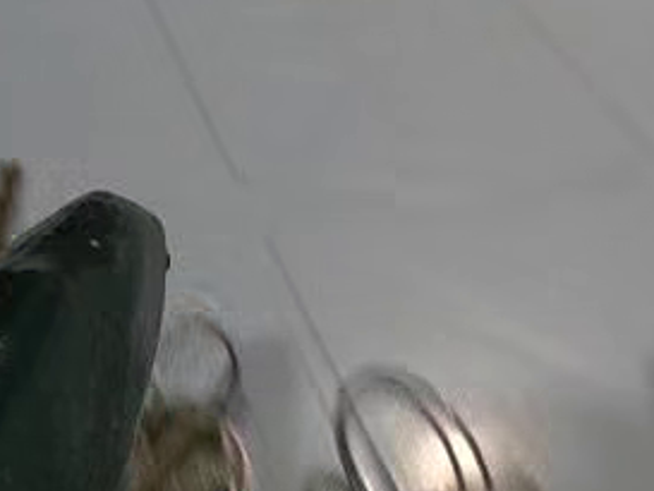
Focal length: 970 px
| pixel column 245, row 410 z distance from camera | 17.9 cm |
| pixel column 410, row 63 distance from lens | 26.6 cm |
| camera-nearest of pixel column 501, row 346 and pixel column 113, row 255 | pixel column 113, row 255 |
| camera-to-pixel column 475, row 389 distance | 18.9 cm |
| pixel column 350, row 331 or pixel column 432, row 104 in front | pixel column 350, row 331 |
